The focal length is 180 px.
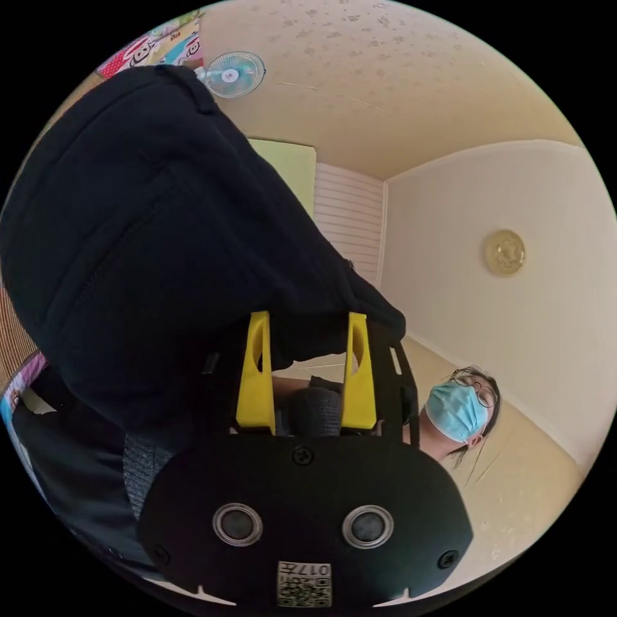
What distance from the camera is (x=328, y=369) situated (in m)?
1.463
